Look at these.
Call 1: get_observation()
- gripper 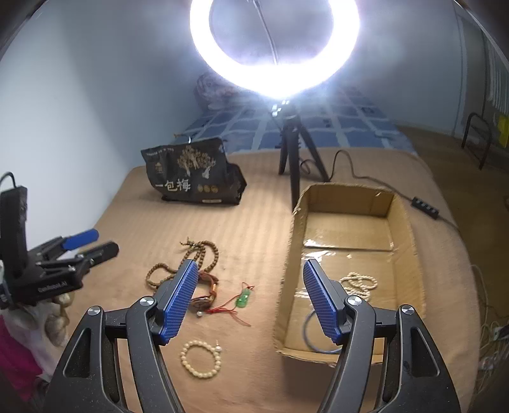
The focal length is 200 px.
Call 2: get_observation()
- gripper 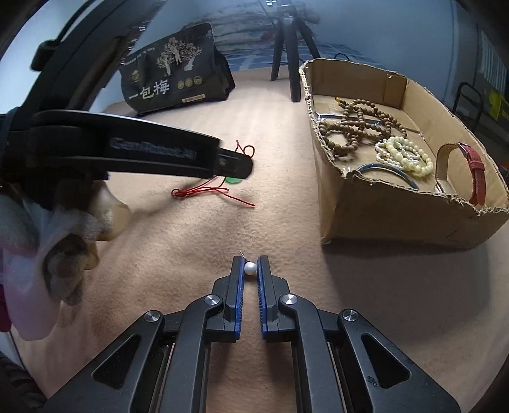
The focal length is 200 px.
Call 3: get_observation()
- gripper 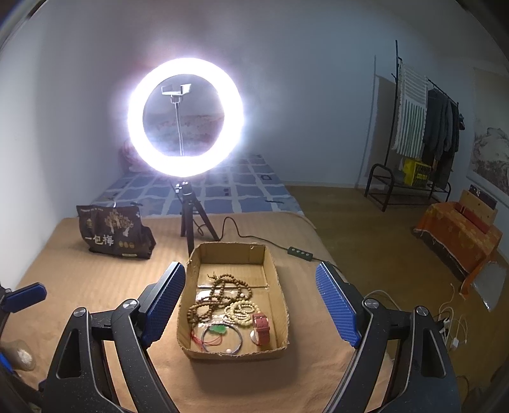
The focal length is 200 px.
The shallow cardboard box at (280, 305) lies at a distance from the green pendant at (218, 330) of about 0.12 metres.
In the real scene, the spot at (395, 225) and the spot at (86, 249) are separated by 1.90 metres, point to point.
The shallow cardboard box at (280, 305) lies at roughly 0.32 metres from the camera.
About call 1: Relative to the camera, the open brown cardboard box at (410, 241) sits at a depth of 0.20 metres.
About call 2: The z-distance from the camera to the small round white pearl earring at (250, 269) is 0.12 metres.
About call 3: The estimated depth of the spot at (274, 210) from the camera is 0.75 metres.
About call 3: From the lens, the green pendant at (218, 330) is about 0.30 metres away.
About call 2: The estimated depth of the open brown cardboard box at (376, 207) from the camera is 0.07 metres.
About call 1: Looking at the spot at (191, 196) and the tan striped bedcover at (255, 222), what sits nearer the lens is the tan striped bedcover at (255, 222).
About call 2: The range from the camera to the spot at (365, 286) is 0.10 metres.
